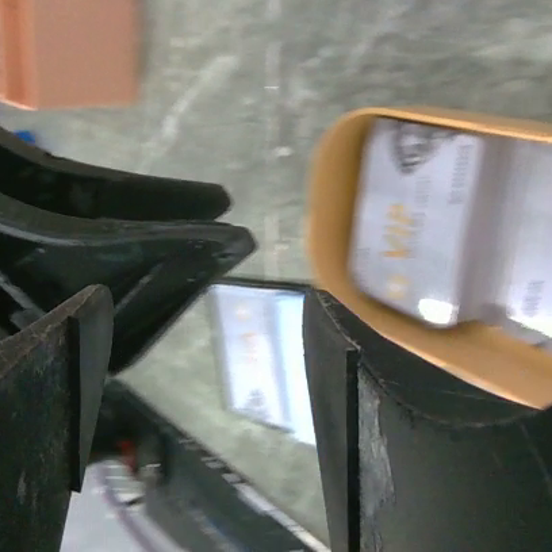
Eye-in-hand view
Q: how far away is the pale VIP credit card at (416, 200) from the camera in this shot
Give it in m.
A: ~0.257 m.
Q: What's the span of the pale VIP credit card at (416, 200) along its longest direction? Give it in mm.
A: ~86 mm.
